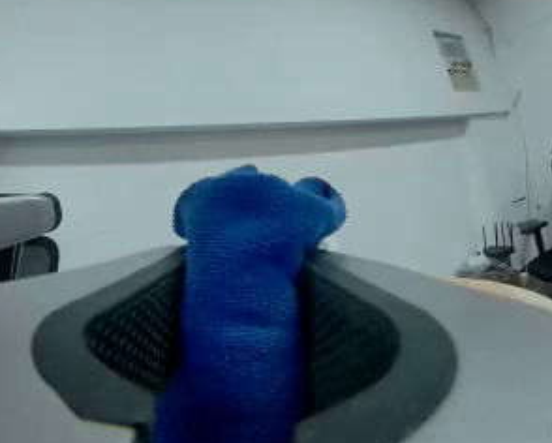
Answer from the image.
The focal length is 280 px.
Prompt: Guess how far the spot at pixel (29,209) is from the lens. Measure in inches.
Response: Roughly 5.1 inches

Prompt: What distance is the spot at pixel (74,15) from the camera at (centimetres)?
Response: Roughly 100.9 centimetres

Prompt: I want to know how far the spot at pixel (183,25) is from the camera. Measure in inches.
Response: Roughly 47.6 inches

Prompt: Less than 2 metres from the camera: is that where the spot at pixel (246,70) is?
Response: Yes

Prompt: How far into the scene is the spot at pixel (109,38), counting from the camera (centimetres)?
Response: Roughly 109.2 centimetres

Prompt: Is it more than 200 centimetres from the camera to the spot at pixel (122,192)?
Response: No

